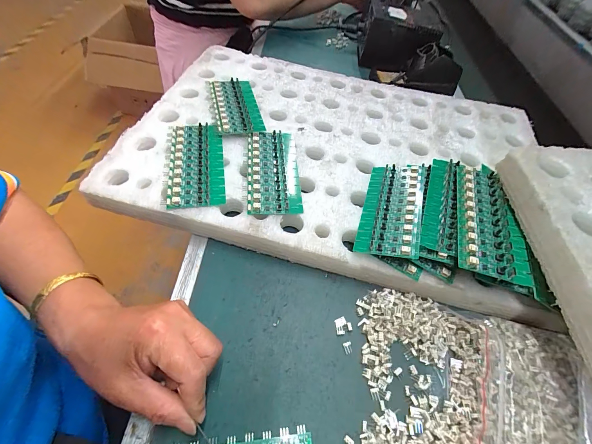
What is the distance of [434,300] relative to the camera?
1.012 feet

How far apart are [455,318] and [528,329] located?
64 millimetres

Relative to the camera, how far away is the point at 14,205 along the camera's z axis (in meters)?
0.279

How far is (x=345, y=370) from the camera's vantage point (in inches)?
10.56

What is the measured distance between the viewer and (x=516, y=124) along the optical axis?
459 millimetres

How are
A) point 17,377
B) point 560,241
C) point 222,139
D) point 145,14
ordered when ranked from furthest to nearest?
point 145,14, point 222,139, point 560,241, point 17,377

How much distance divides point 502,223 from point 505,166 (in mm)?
73

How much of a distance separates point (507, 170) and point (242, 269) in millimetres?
307

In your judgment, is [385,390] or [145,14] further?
[145,14]

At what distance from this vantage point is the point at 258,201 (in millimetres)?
326

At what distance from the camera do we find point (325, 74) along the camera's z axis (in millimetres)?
508

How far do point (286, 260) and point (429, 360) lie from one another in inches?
6.77

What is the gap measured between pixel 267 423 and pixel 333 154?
30.7cm

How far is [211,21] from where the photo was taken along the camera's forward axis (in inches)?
29.15

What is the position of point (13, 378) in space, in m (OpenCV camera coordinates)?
(-0.209, 0.116, 0.216)

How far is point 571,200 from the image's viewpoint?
0.267m

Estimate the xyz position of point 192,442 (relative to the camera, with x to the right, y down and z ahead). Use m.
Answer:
(-0.081, 0.173, 0.228)

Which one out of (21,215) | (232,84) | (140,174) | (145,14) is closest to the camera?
(21,215)

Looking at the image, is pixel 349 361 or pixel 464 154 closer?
pixel 349 361

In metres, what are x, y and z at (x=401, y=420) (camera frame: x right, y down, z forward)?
(0.089, 0.167, 0.245)

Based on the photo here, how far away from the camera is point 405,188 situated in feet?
1.121

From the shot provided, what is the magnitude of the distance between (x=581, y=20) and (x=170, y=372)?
1.355 meters

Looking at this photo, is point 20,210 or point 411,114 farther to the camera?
point 411,114
